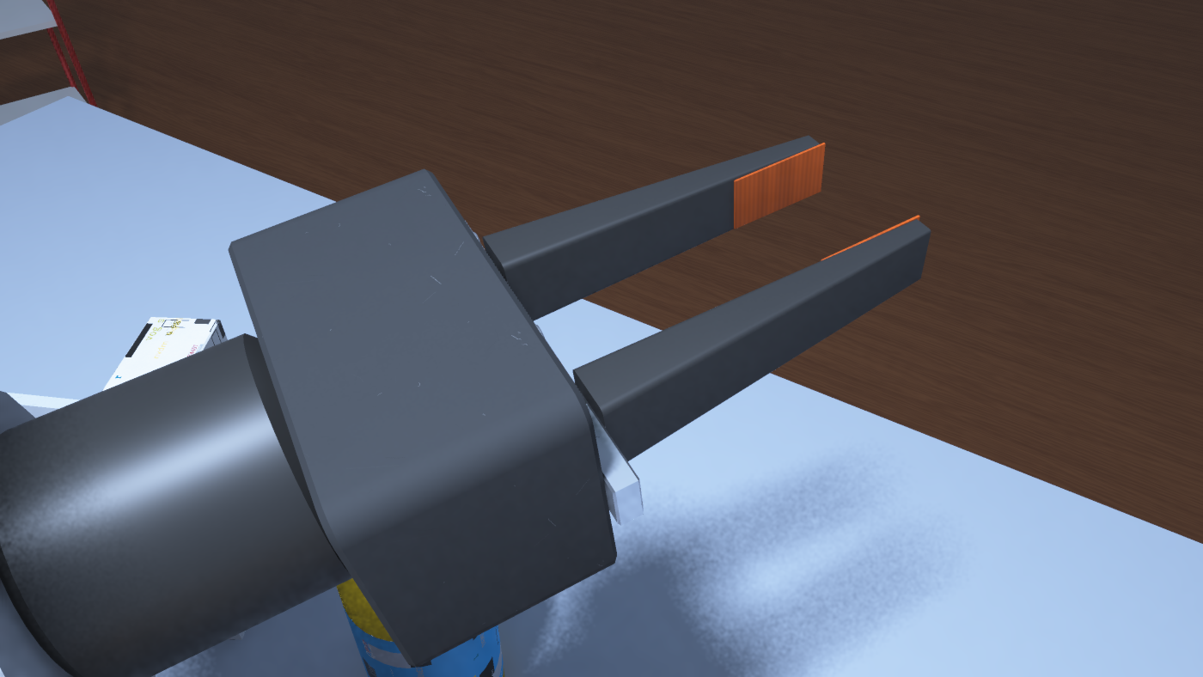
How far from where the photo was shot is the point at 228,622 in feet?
0.56

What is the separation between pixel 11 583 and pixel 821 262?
0.556 feet

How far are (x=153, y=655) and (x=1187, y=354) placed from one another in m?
1.82

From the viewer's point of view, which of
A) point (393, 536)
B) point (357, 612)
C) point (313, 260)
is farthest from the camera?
point (357, 612)

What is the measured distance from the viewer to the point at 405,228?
19.2cm

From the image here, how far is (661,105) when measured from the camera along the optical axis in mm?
2274

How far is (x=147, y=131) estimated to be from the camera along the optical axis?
3.036ft

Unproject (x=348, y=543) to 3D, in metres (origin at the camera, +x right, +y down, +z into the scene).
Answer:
(-0.042, 0.034, 0.145)

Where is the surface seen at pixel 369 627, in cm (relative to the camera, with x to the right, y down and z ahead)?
(-10.0, 12.5, 38.1)

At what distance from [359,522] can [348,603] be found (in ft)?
0.84

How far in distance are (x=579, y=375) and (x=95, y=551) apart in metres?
0.09

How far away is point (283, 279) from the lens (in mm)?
184

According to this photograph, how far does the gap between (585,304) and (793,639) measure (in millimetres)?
320

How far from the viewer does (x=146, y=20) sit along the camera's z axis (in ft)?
8.71

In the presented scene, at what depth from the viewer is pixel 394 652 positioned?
389 mm

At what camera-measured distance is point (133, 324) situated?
2.293 feet

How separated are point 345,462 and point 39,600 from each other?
58mm

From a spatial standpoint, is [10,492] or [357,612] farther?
[357,612]

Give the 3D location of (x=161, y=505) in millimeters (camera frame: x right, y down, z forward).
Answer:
(-78, 30, 157)

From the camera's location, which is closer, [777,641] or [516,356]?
[516,356]

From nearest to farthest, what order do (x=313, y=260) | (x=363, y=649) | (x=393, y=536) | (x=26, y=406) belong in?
(x=393, y=536) → (x=313, y=260) → (x=363, y=649) → (x=26, y=406)

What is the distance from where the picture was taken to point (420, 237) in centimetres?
18.9

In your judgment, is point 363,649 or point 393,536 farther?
point 363,649
